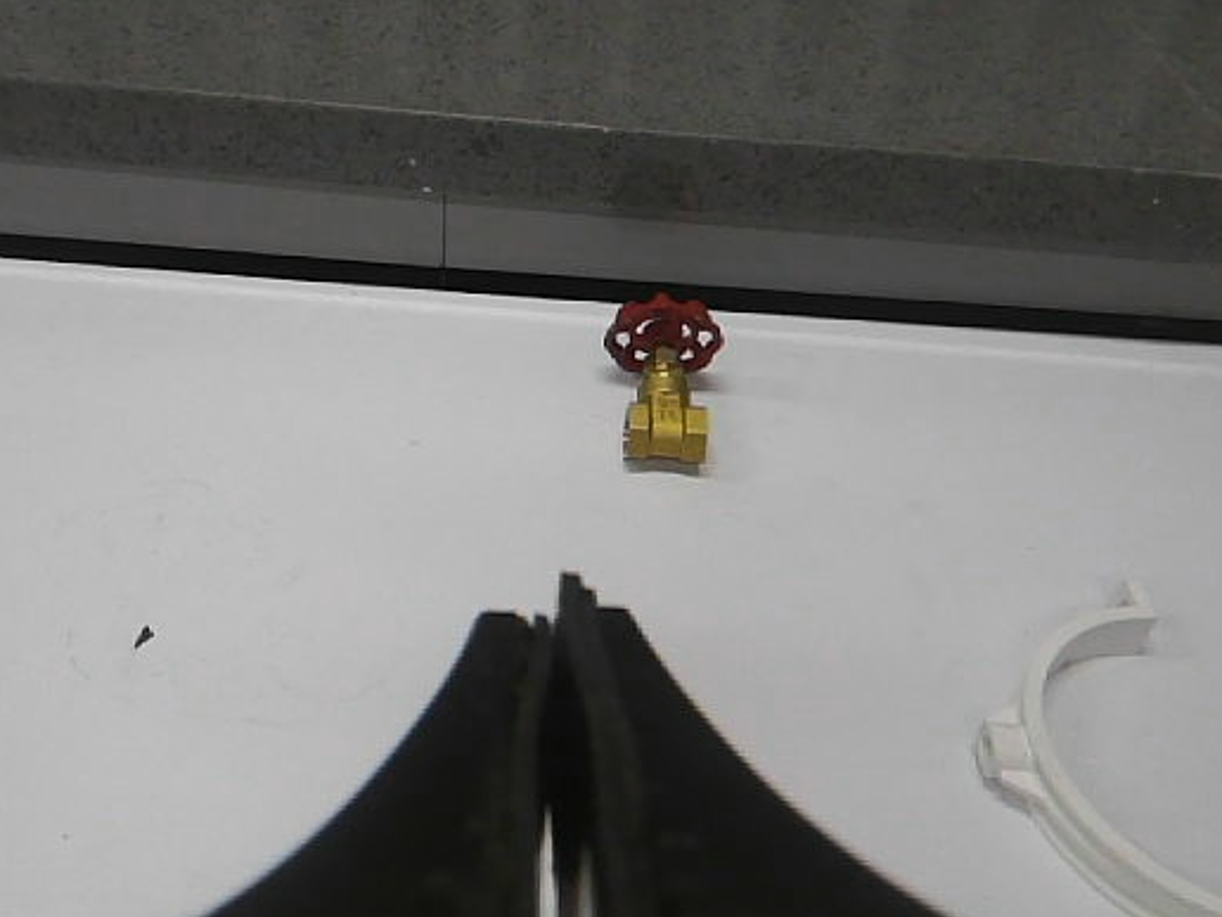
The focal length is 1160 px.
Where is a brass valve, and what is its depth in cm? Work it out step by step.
Position in the image: (659, 340)
Edges: (653, 458), (666, 297)
Size in pixels = sqrt((666 - 653)^2 + (458 - 297)^2) = 162 px
Real size ≈ 7.2 cm
Depth = focal length * real size / size in pixels = 1160 * 7.2 / 162 = 51.6 cm
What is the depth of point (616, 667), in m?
0.108
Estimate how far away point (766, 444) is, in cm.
51.0
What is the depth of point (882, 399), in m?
0.539
